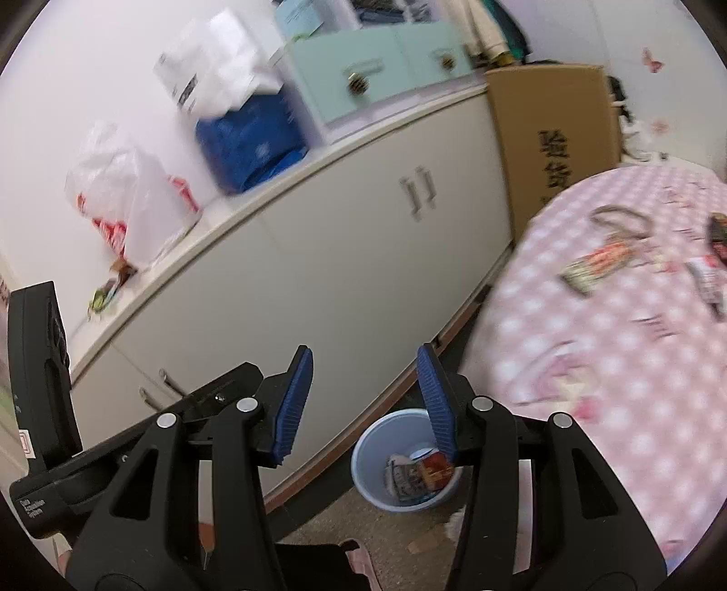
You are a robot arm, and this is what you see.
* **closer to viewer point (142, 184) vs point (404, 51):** point (142, 184)
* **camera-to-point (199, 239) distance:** 42.7 cm
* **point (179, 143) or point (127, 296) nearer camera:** point (127, 296)
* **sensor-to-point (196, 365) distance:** 46.4 cm
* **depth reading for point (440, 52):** 71.2 cm
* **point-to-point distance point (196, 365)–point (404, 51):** 99.5 cm
